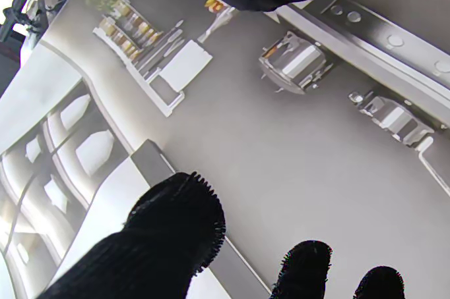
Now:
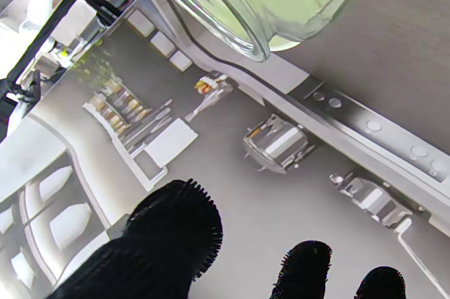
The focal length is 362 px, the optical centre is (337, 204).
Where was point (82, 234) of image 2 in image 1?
[108, 160]
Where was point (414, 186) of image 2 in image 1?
[437, 104]
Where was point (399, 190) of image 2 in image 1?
[421, 108]
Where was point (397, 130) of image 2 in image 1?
[420, 44]
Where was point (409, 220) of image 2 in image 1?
[430, 138]
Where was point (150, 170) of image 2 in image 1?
[167, 95]
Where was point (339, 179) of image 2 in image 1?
[359, 98]
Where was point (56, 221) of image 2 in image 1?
[81, 149]
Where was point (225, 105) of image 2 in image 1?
[239, 24]
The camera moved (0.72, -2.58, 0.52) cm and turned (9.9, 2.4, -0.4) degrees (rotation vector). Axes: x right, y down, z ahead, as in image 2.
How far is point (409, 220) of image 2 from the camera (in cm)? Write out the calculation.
Same point in image 1: (430, 138)
Lens distortion: small
Corrected for the turn = (430, 138) rotated by (-9.9, -2.4, 0.4) degrees = (413, 202)
Disparity in y = 202 - 220 = -18 px
Pixels from centre = 202 - 204 = -2 px
Depth = (focal length × move down - pixels from centre × move ahead) / disparity = (362 × (-2.58) - (-2) × 0.52) / (-18) = (-933.96 - (-1.04)) / (-18) = -932.92 / (-18) = 51.8 cm
